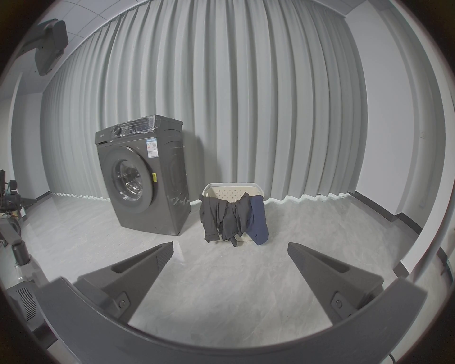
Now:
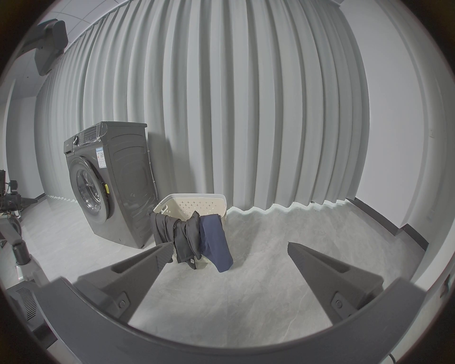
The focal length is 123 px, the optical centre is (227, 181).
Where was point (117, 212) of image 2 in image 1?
[161, 201]
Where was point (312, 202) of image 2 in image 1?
[319, 194]
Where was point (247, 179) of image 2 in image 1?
[267, 173]
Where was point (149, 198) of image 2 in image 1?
[182, 190]
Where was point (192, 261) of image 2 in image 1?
[235, 237]
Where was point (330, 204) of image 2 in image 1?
[334, 196]
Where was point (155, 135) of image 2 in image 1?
[186, 133]
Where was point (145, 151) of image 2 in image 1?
[182, 146]
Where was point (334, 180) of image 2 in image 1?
[337, 176]
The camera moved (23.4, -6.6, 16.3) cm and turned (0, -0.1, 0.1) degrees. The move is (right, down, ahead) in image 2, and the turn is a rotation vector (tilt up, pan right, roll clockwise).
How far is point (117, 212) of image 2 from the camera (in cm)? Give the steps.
Same point in image 1: (161, 201)
Lens distortion: too large to triangulate
Depth ≈ 57.1 cm
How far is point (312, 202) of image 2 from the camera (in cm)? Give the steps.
Same point in image 1: (319, 194)
Lens distortion: too large to triangulate
Depth ≈ 121.8 cm
